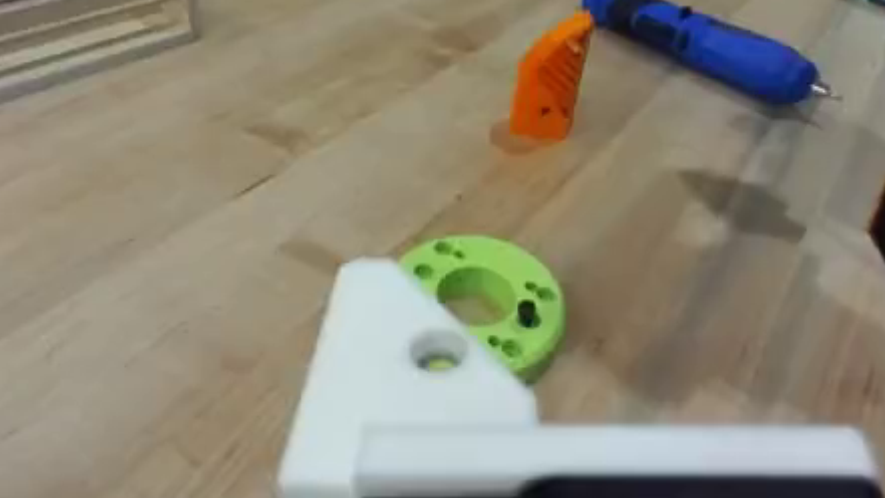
The blue screwdriver at (739,57), length end to end?
[A] 0.087 m [B] 0.054 m [C] 0.223 m [D] 0.139 m
C
For my lab report, what is the width of the blue screwdriver at (739,57)?
[A] 0.014 m [B] 0.023 m [C] 0.066 m [D] 0.039 m
D
For this image, determine the depth of the blue screwdriver at (739,57).
[A] 0.574 m [B] 2.611 m [C] 1.224 m [D] 5.572 m
A
